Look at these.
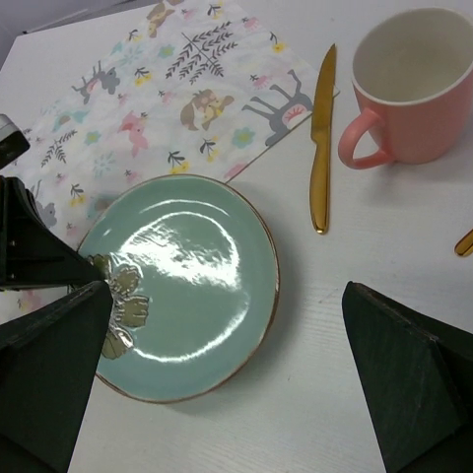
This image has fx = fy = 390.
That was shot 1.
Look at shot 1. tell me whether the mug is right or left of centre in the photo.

right

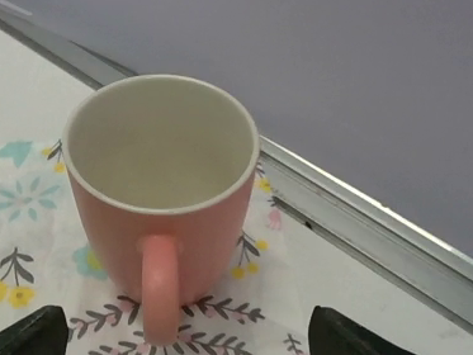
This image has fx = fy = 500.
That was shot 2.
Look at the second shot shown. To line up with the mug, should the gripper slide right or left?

left

